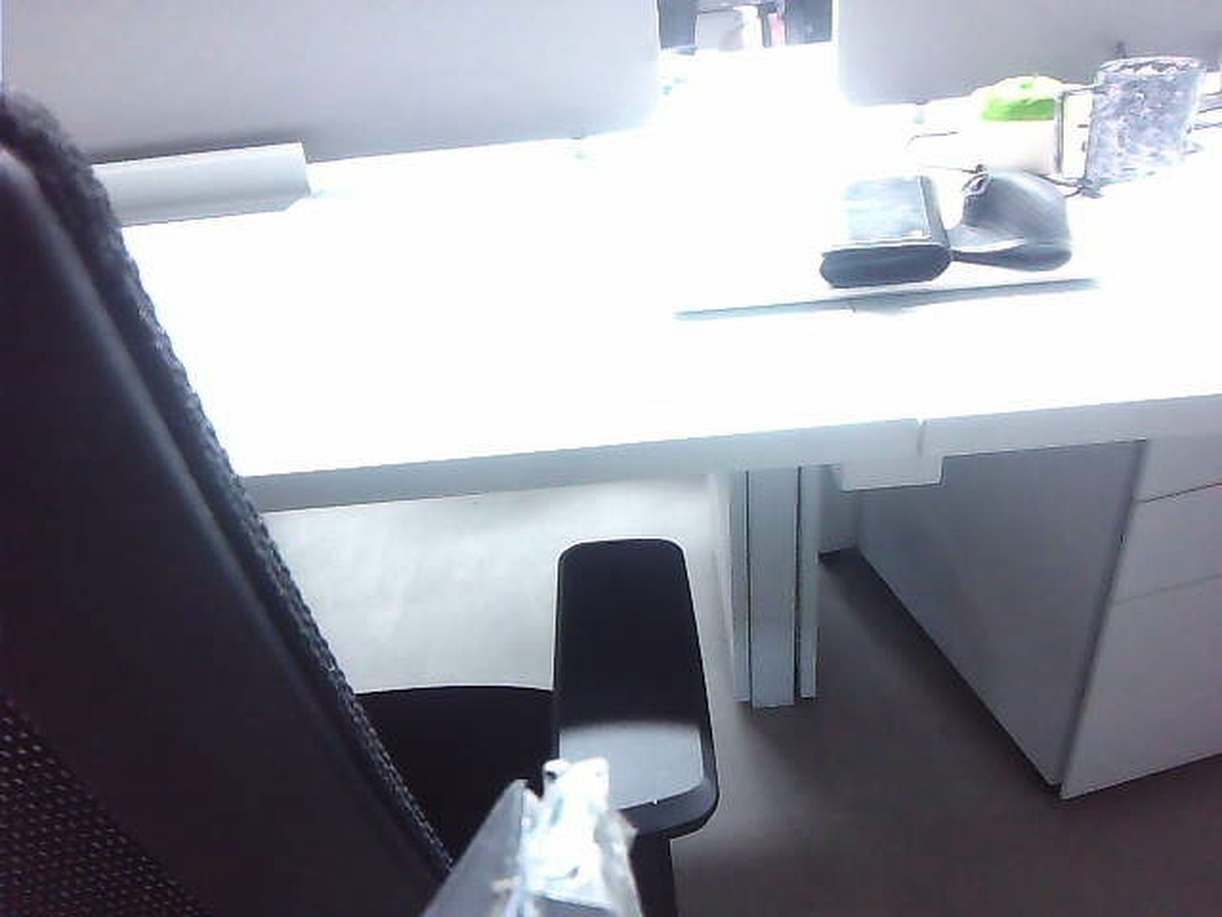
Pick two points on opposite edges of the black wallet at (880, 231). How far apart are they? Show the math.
Actual size: about 7.7 cm
Edge pixels: (839, 235), (942, 226)
Size in the image = sqrt((942 - 839)^2 + (235 - 226)^2) = 103 px
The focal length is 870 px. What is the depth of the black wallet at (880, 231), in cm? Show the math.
Distance from the camera = focal length * actual size / size in the image = 870 * 7.7 / 103 = 65.0 cm
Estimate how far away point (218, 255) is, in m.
0.847
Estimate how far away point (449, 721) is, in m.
0.543
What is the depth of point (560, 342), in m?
0.602
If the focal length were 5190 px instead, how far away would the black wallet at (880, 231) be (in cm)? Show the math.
Distance from the camera = focal length * actual size / size in the image = 5190 * 7.7 / 103 = 388.0 cm
